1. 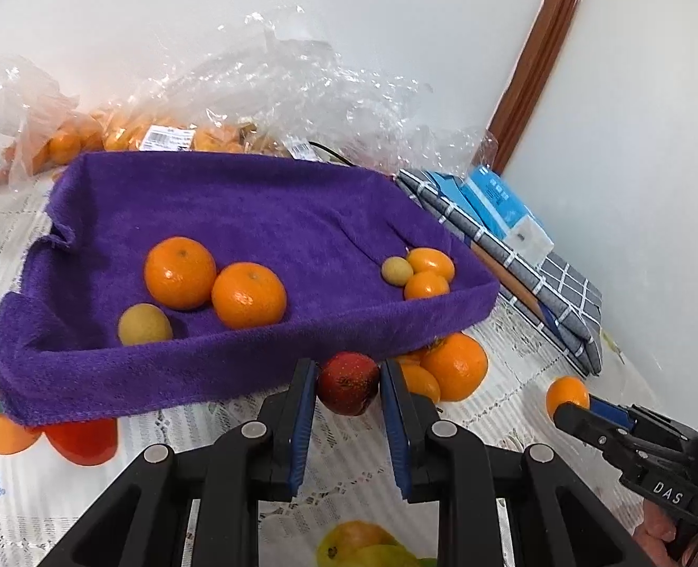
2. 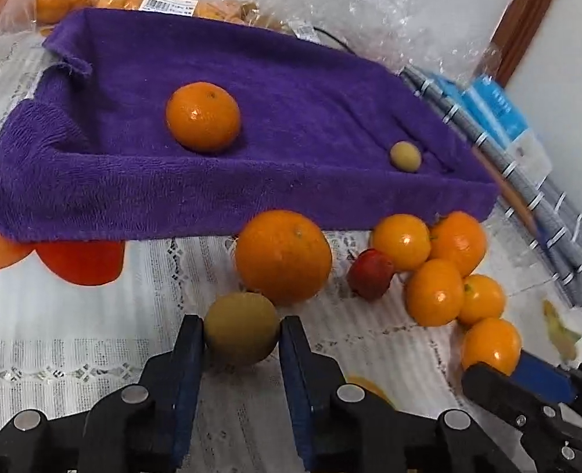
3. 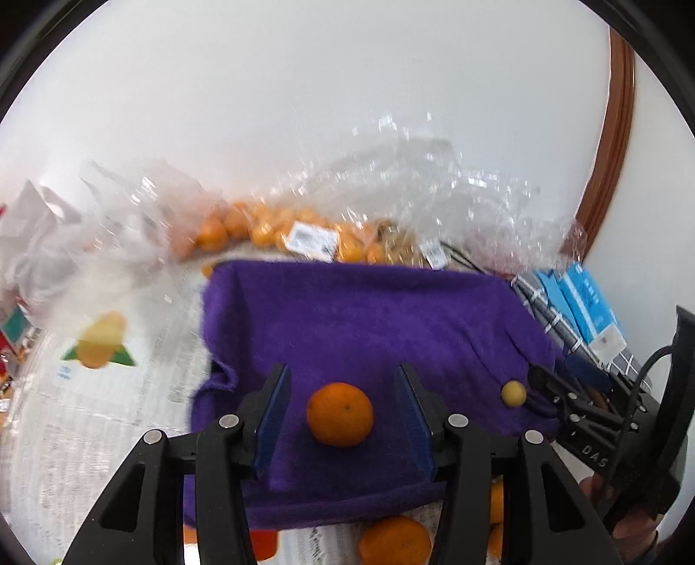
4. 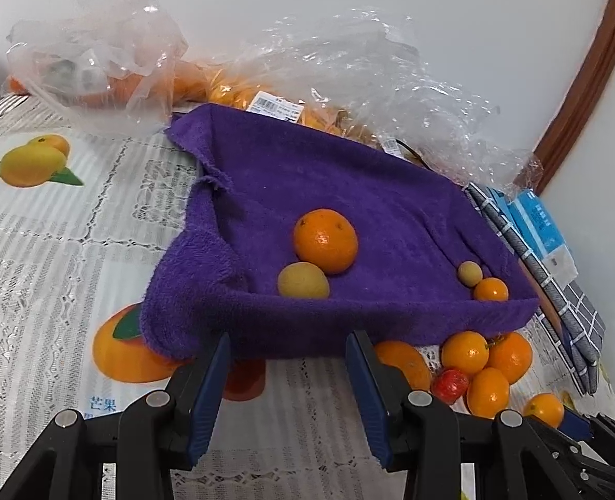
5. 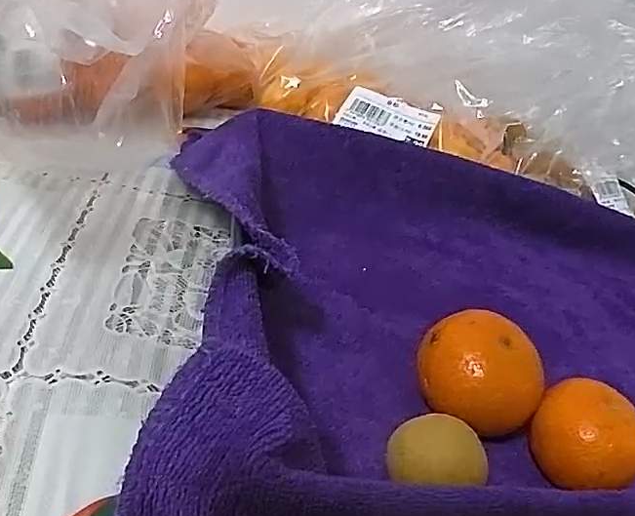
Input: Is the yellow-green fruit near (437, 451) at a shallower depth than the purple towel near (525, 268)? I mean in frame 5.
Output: yep
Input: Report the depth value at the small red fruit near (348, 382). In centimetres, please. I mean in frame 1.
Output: around 11.1cm
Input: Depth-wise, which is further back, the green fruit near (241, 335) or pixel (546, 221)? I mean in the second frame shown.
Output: pixel (546, 221)
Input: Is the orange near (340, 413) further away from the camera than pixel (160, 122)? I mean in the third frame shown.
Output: nope
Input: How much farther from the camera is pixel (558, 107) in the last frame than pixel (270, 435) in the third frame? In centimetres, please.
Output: 32.3cm
